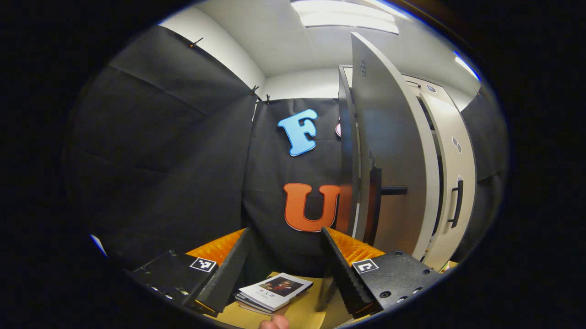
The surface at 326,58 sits 154.1 centimeters from the camera.
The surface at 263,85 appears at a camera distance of 193.3 centimeters.
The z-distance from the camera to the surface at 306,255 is 70.5 centimeters.
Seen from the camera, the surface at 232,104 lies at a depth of 73.9 centimeters.
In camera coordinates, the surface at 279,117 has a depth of 99.9 centimeters.
